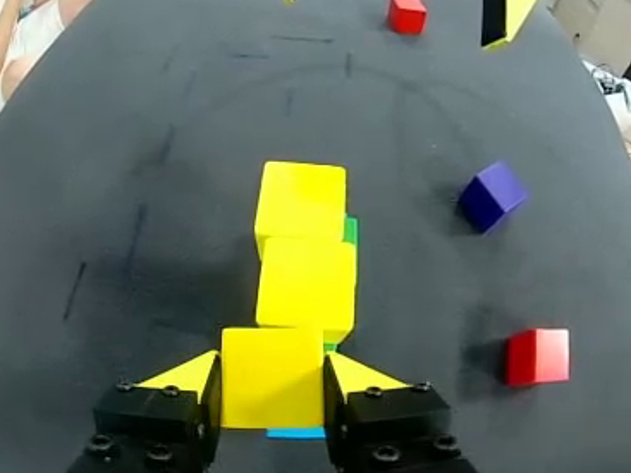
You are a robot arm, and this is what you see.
<question>depth of the yellow cube @ column 272, row 363
Give it in metres. Leave out the unit.</question>
<answer>0.101</answer>
<question>Camera-wise, the surface at column 234, row 24 or the surface at column 337, row 217, which is closer?</question>
<answer>surface at column 337, row 217</answer>
<question>What's the z-distance of the surface at column 490, row 147 from the camera? Give it in metres. Leave out the unit.</question>
<answer>0.267</answer>
<question>Please identify which of the surface at column 289, row 207 and the surface at column 516, row 324 is nearest the camera.</question>
<answer>surface at column 289, row 207</answer>
<question>How far is the surface at column 559, row 205 from where the picture was taken? Give it in metres. Leave out the unit.</question>
<answer>0.249</answer>
<question>Find the real distance, not the image one, between the yellow cube @ column 272, row 363 and the surface at column 490, row 147. Give it in metres. Leave out the unit.</question>
<answer>0.253</answer>
